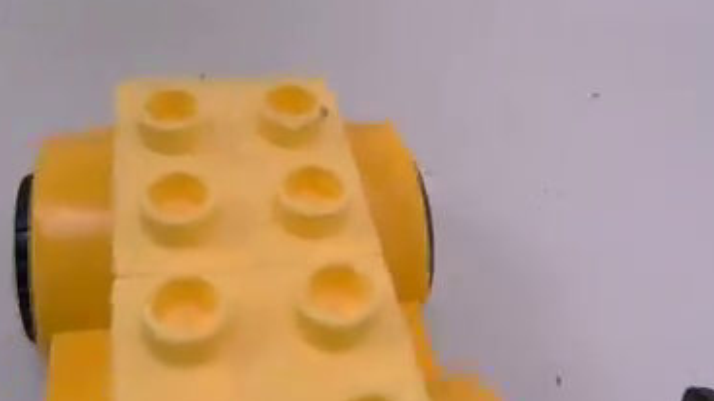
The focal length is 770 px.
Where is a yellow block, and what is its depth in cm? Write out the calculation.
Location: (238, 176)
Edges: (116, 179), (355, 164)
Size in pixels = sqrt((355 - 116)^2 + (179 - 164)^2) = 239 px
Real size ≈ 3.0 cm
Distance = focal length * real size / size in pixels = 770 * 3.0 / 239 = 9.7 cm
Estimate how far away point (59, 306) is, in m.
0.099
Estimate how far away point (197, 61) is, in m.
0.180
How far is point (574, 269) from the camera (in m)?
0.143
